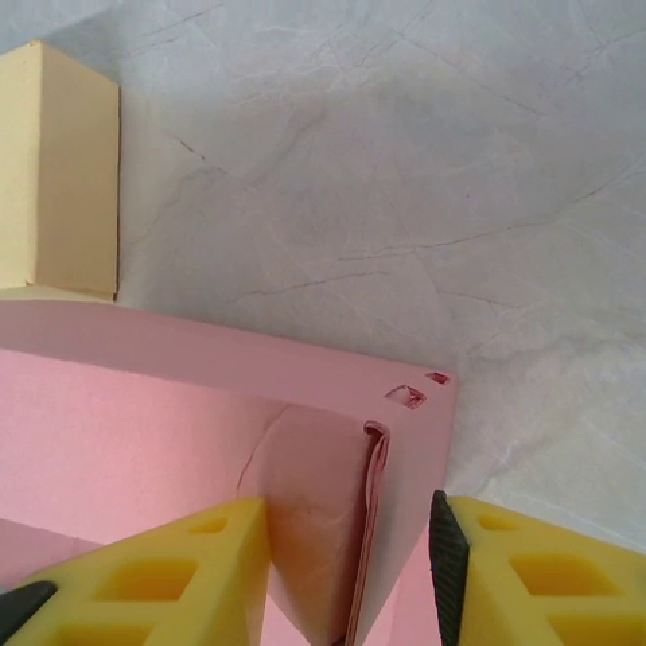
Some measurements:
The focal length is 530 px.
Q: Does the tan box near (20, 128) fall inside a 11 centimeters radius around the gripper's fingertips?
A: No
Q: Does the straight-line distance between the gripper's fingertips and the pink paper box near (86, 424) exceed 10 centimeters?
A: No
